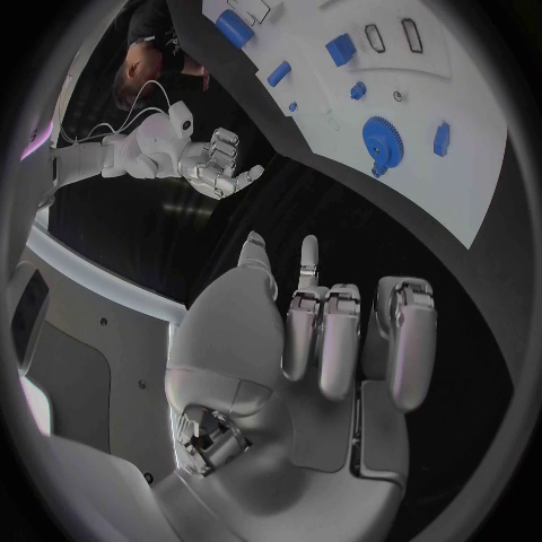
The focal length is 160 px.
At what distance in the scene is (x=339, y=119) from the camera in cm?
19.2

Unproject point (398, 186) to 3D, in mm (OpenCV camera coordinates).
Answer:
(195, -102, 175)

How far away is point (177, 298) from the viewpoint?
161.0 cm

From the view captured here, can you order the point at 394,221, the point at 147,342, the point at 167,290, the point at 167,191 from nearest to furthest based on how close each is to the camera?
1. the point at 394,221
2. the point at 167,191
3. the point at 147,342
4. the point at 167,290

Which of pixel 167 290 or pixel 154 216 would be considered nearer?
pixel 154 216

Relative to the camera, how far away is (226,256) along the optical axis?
107.0 cm

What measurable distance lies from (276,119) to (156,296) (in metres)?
1.85

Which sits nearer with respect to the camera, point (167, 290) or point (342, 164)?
point (342, 164)

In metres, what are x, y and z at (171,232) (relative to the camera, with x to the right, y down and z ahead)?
(-0.836, -0.251, 1.100)

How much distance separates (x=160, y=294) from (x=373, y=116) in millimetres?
2014

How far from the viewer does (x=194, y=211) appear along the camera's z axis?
105.8 cm

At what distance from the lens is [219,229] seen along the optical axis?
3.958ft

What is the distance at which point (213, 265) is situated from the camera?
4.030ft

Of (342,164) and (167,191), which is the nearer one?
(342,164)

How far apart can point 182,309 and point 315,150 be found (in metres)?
1.86

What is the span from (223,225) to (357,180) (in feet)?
3.51

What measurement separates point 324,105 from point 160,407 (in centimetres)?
170.9

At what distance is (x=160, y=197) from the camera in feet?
3.00

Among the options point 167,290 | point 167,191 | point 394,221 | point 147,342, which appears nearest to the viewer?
point 394,221

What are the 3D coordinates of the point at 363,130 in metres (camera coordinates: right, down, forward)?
(0.127, -0.155, 0.156)

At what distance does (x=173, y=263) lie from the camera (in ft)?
4.25

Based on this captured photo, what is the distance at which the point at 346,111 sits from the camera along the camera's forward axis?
0.17 m

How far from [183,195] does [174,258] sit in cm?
52.5
